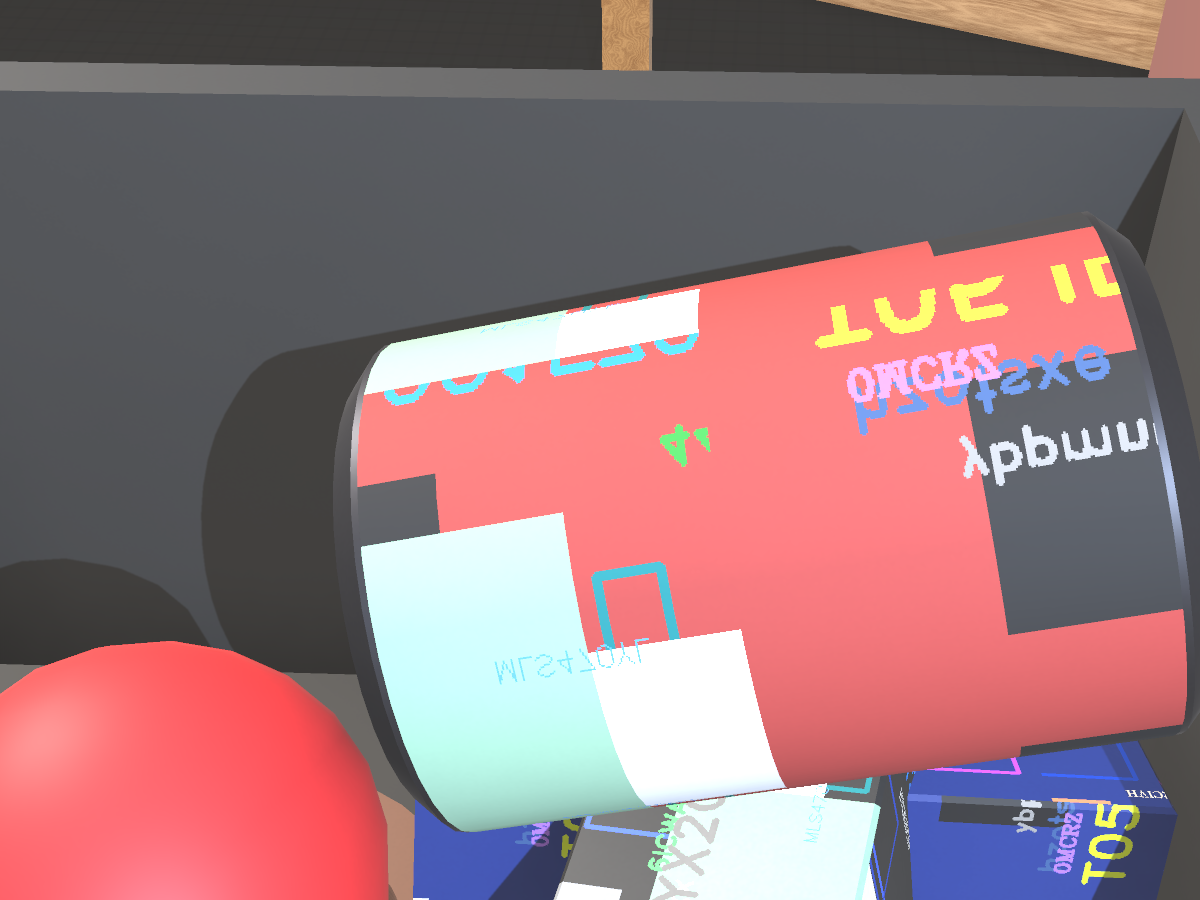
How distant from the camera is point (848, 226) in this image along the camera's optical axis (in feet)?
1.074

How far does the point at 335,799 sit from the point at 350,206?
0.533ft

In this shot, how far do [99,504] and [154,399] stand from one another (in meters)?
0.038

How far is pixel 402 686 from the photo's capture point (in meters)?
0.213

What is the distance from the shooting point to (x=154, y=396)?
0.365 m

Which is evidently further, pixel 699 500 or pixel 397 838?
pixel 397 838

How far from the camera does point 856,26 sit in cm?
272.8

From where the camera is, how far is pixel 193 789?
184mm

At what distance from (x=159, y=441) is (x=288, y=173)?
0.267 ft

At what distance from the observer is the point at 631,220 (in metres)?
0.329

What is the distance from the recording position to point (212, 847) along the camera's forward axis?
0.596 ft

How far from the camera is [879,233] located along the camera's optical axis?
0.328 meters

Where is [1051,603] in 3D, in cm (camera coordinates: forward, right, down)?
(20.0, 5.5, 1.9)

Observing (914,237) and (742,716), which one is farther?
(914,237)

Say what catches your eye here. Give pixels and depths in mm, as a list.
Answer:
- can [776,530]: 203 mm

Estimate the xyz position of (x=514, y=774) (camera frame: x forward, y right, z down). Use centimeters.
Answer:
(22.0, -1.1, 4.3)

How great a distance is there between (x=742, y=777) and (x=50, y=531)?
231 mm

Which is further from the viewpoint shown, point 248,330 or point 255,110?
point 248,330
